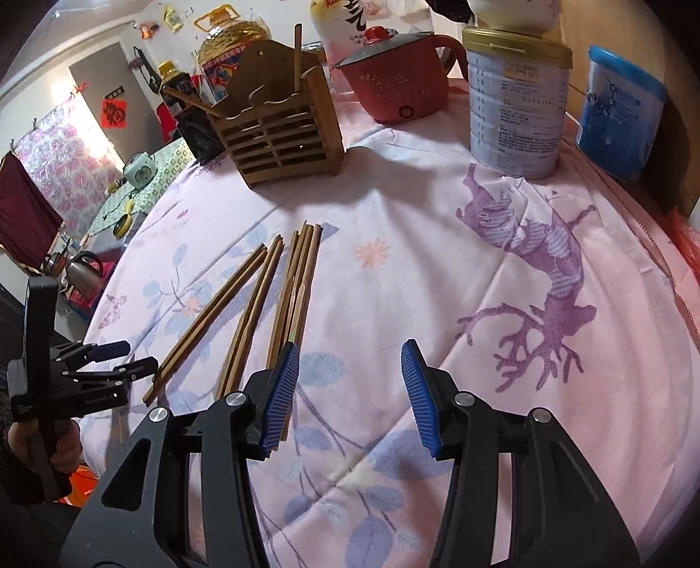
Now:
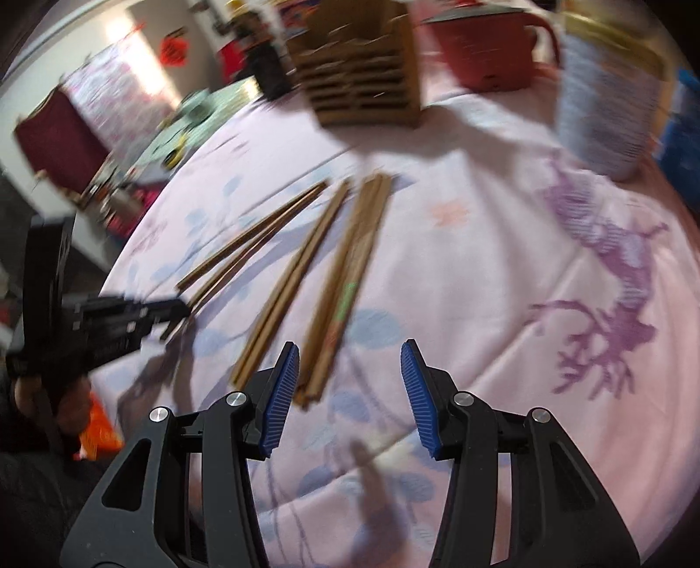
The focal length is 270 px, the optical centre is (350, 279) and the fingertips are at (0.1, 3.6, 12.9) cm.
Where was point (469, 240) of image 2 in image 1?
[393, 274]
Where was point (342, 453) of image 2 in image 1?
[315, 479]
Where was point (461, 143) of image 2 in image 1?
[378, 183]
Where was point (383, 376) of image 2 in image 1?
[334, 409]
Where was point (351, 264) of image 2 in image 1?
[292, 315]
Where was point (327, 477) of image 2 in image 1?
[307, 503]
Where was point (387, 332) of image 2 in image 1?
[329, 371]
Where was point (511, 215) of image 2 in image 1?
[431, 241]
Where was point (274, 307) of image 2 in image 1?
[232, 363]
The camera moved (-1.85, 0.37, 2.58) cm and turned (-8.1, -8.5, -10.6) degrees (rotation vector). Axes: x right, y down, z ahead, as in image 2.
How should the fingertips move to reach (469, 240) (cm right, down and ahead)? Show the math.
In image 1: (393, 274)
Lens distortion: too large to triangulate
Depth by eye ≈ 18.5 cm
Right of the camera ≈ 8.8 cm
Down from the camera ≈ -2.9 cm
Offset = (right, down, depth) - fingertips = (8.8, -2.9, 18.5) - (0.1, 3.6, 12.9) = (8.7, -6.5, 5.6) cm
Between the fingers? no
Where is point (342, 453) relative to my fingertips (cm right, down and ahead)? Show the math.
In image 1: (315, 479)
Lens distortion: too large to triangulate
Depth by eye ≈ 13.6 cm
Right of the camera ≈ -0.5 cm
Down from the camera ≈ 10.3 cm
Offset = (right, down, depth) - fingertips = (-0.5, 10.3, 13.6) - (0.1, 3.6, 12.9) = (-0.6, 6.7, 0.7) cm
Between the fingers? no
